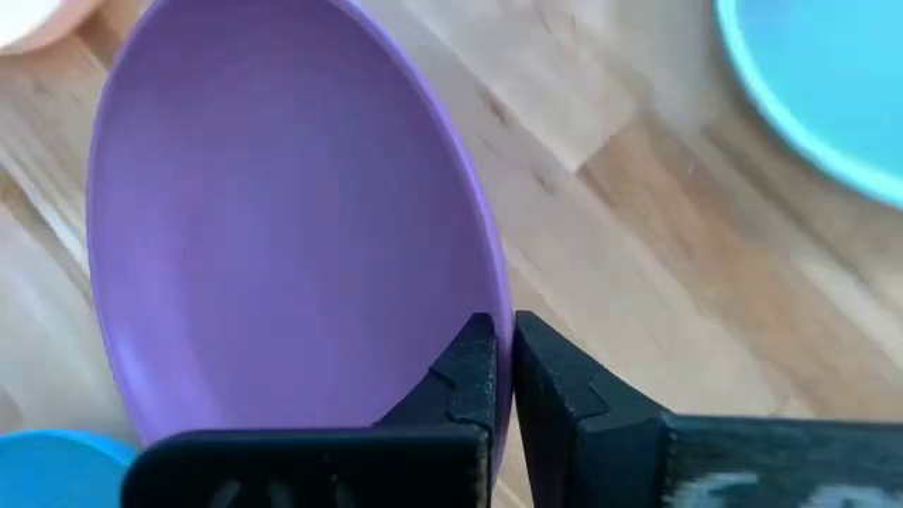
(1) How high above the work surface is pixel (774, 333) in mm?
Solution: approximately 0 millimetres
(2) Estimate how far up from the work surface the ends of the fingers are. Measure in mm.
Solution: approximately 86 millimetres
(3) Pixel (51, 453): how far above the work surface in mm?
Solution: approximately 17 millimetres
